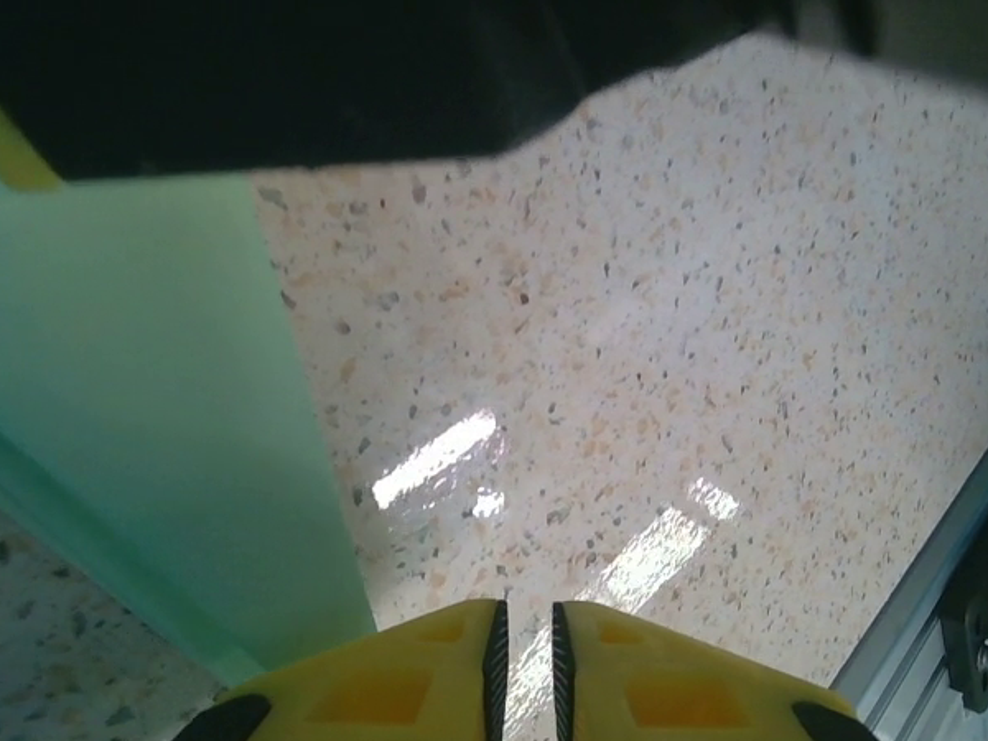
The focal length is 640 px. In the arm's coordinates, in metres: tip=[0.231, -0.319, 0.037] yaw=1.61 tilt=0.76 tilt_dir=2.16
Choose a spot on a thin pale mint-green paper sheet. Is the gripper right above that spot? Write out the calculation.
Thin pale mint-green paper sheet: at (162, 456)
Going straight down, the gripper lands at: (436, 574)
Gap right in the image ≈ -0.042 m
Gap up in the image ≈ 0.027 m
Image right, in the arm's axes = (cos(yaw), sin(yaw)) = (cos(1.61), sin(1.61)) = (-0.039, 0.999)
Image up, in the arm's axes = (-sin(yaw), cos(yaw)) = (-0.999, -0.039)
Move = gap right · image right + gap up · image up = -0.042 · (-0.039, 0.999) + 0.027 · (-0.999, -0.039) = (-0.025, -0.043) m
Goal = tip + move = (0.231, -0.319) + (-0.025, -0.043) = (0.206, -0.362) m
Distance to move = √((-0.025)² + (-0.043)²) = 0.050 m
Lined up (within 0.02 m)? 0.050 ≥ 0.02, so no
